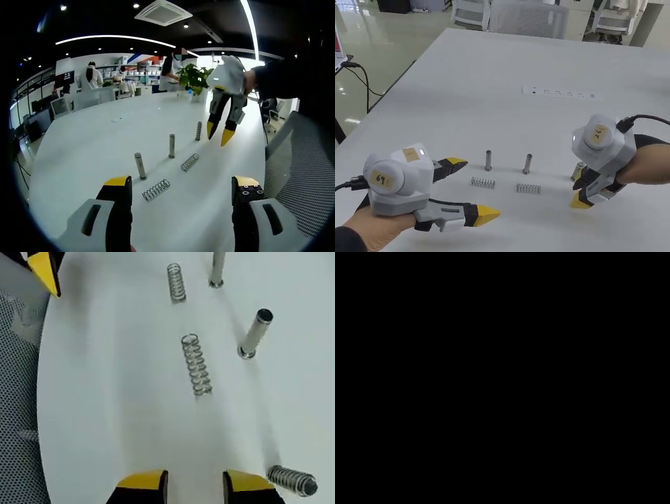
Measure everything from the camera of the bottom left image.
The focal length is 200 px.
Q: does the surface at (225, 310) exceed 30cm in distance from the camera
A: nope
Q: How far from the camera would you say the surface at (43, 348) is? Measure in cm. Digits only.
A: 20
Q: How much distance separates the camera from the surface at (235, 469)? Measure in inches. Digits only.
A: 5
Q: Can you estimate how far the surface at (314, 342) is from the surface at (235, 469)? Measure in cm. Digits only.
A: 16
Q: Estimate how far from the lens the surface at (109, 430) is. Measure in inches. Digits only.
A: 6
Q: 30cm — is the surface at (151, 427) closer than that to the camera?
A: yep
